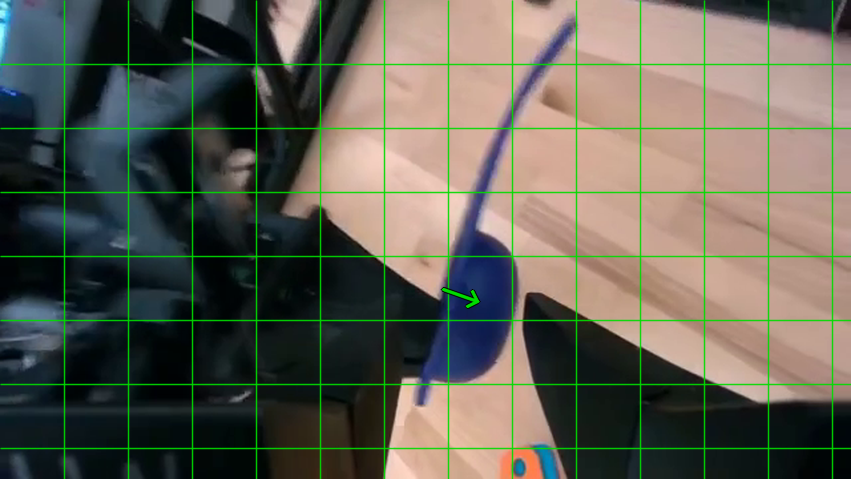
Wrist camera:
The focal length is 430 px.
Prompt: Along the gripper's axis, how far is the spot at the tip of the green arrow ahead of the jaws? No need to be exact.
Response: 0.02 meters.

